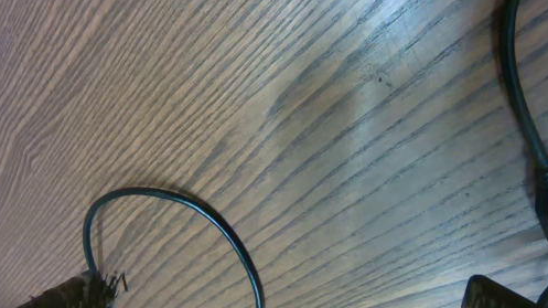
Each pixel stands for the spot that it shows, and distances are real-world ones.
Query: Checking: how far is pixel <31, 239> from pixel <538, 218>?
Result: 367 millimeters
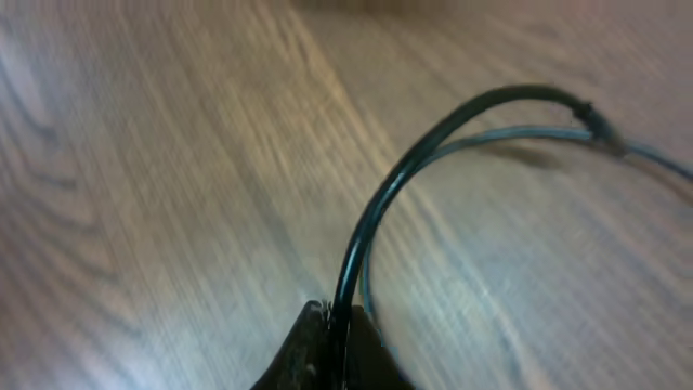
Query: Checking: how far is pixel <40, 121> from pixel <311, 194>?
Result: 175 millimeters
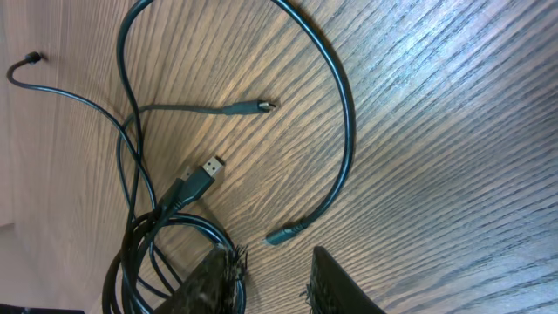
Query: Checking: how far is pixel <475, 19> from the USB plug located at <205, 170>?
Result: 183 millimeters
